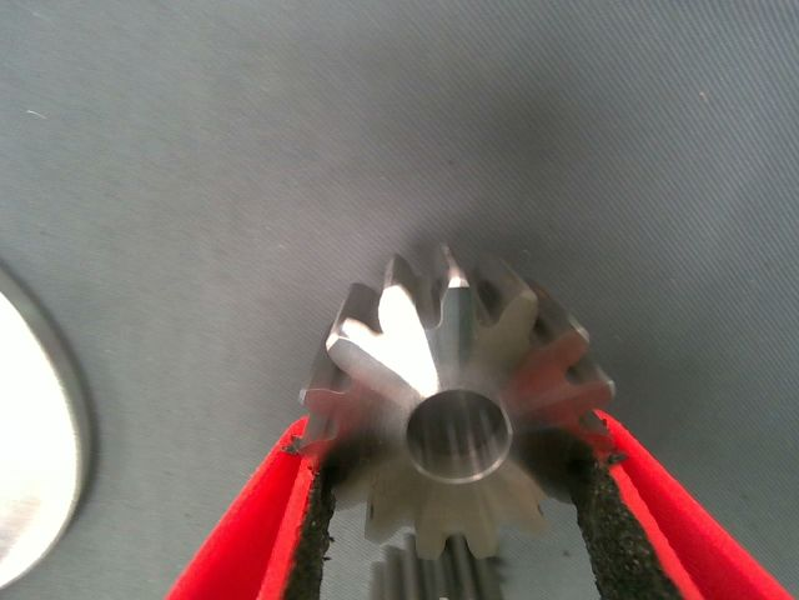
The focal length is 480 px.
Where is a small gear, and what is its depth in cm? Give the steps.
Location: (442, 369)
Endpoints: (335, 320), (556, 492)
Span in pixels = √((556 − 335)² + (492 − 320)²) = 280 px
Actual span ≈ 4.5 cm
Depth = focal length × actual span ÷ span in pixels = 480 × 4.5 ÷ 280 = 7.7 cm
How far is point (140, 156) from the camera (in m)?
0.11
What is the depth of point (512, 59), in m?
0.11
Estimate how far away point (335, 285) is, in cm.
12.4
